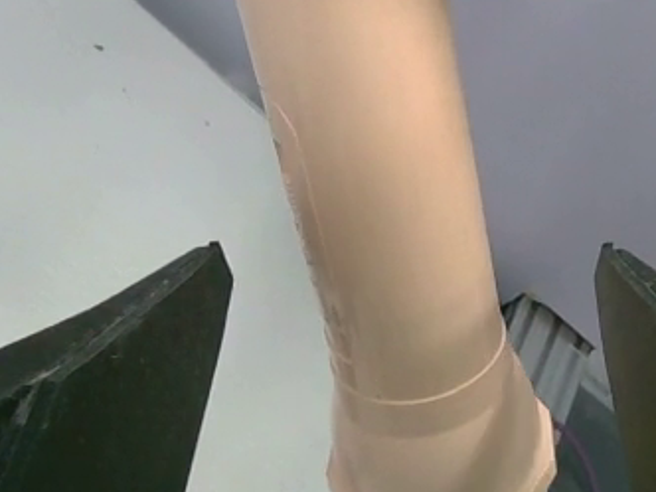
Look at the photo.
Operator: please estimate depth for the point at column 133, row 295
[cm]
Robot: Looks like 12.2 centimetres.
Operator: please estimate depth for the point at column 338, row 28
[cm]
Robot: Looks like 10.9 centimetres.
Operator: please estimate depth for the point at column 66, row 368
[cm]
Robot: Looks like 9.5 centimetres.
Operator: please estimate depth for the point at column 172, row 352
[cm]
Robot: Looks like 12.6 centimetres.
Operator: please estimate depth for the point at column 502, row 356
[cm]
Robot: Looks like 14.5 centimetres.
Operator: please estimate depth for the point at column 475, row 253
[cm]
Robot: Looks like 13.4 centimetres.
